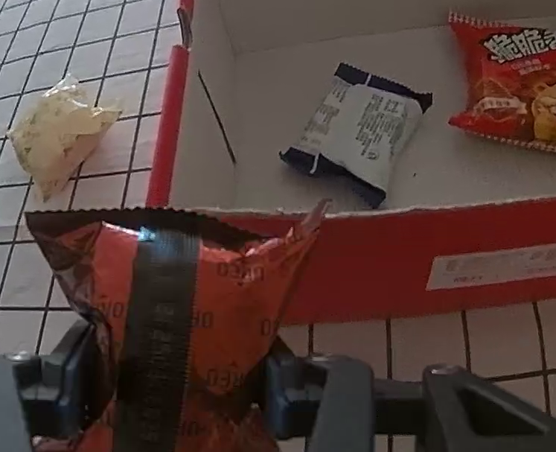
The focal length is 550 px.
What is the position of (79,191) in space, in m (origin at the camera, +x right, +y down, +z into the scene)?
(-0.130, -0.022, 0.347)

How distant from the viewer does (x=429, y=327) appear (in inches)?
10.27

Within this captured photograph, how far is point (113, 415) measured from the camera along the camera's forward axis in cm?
10.9

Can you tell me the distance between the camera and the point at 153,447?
0.110 m

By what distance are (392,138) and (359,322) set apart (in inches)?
4.04

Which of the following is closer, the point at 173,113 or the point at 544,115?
the point at 173,113

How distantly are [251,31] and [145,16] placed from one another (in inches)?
5.08

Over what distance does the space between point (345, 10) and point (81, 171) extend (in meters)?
0.206

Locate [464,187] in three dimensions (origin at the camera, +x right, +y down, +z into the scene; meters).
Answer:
(0.103, -0.020, 0.293)

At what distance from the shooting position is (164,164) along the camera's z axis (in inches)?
8.23

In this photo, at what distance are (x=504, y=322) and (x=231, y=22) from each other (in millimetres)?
245

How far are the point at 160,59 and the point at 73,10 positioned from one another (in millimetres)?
138

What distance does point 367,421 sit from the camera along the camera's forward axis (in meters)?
0.076

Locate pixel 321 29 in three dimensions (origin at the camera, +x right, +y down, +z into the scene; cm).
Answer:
(3.2, -12.8, 35.1)

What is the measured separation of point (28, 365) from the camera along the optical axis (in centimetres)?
9.2

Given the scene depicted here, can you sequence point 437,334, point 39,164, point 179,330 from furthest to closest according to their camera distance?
point 39,164
point 437,334
point 179,330

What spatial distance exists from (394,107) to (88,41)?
10.64 inches

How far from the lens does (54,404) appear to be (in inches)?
3.55

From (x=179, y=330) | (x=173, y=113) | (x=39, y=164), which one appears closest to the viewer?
(x=179, y=330)

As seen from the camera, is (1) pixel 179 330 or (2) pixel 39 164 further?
(2) pixel 39 164

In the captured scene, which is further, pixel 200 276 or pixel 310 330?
pixel 310 330

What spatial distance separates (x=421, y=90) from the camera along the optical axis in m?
0.329

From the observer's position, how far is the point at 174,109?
0.733ft
